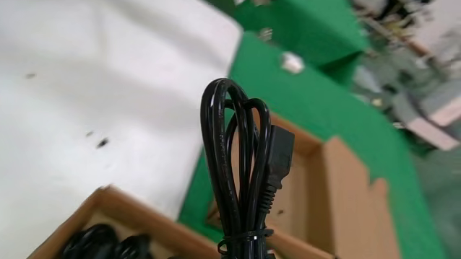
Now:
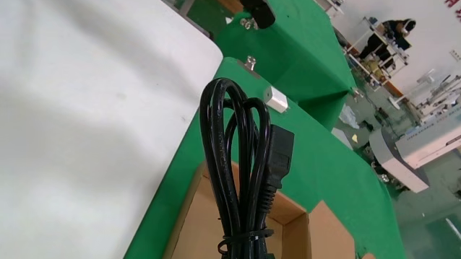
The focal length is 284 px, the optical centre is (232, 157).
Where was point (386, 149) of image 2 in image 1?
[410, 110]
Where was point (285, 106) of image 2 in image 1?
[301, 67]
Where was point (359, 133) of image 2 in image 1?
[381, 96]
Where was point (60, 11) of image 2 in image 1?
[115, 9]
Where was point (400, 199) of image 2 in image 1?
[428, 159]
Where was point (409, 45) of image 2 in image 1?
[429, 0]
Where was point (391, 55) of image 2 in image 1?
[408, 13]
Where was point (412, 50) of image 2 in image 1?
[434, 3]
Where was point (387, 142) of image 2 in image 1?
[412, 103]
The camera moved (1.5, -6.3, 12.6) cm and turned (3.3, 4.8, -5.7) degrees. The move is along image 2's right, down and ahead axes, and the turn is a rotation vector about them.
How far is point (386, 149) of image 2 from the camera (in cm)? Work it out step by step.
Match in image 1: (410, 110)
Lens distortion: small
Corrected for the turn = (410, 110) rotated by (-3.3, -4.8, 5.7) degrees = (380, 144)
Parallax in x = 380 - 386 = -6 px, too small to triangulate
Estimated depth ≈ 291.2 cm
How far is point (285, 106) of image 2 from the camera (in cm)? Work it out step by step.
Match in image 1: (301, 67)
Lens distortion: small
Corrected for the turn = (301, 67) rotated by (-3.3, -4.8, 5.7) degrees = (283, 92)
Parallax in y = 92 - 106 = -14 px
Pixels from centre = 92 - 157 = -65 px
Depth = (focal length * move down - pixels from centre * move ahead) / parallax = (284 * (-6.3) - (-65) * 12.6) / (-14) = (-1789.2 - (-819)) / (-14) = -970.2 / (-14) = 69.3 cm
